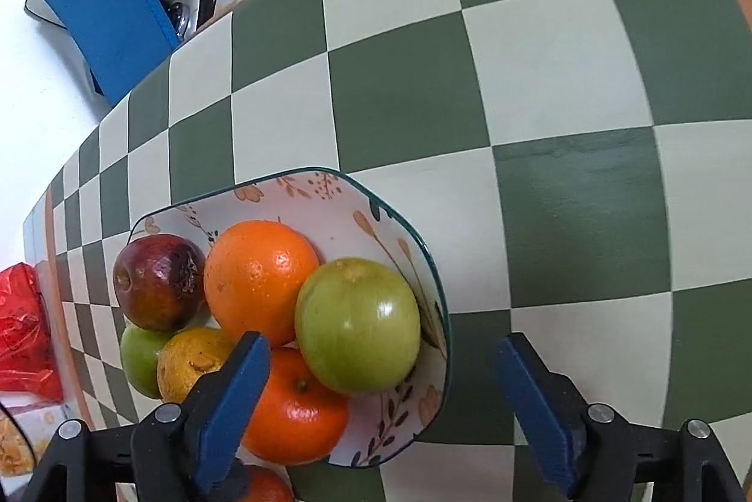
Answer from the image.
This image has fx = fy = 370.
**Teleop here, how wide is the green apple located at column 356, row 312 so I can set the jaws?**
Roughly 5.0 cm.

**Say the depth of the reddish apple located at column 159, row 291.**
Somewhere near 19.5 cm.

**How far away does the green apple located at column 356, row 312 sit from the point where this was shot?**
13.4 cm, roughly.

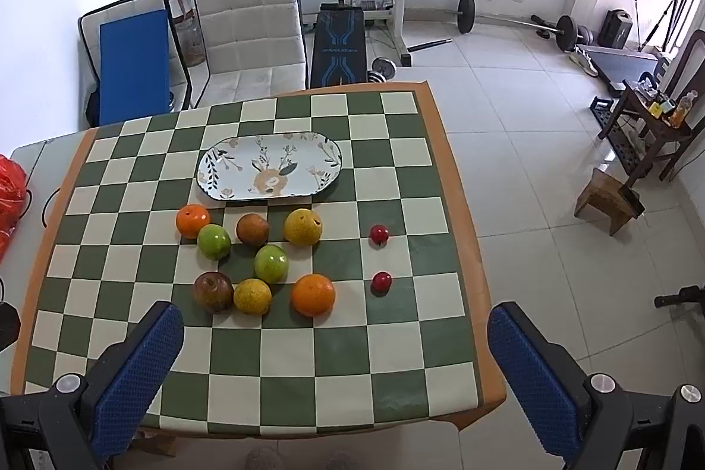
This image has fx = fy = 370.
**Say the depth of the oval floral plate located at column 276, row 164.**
Somewhere near 71.1 cm.

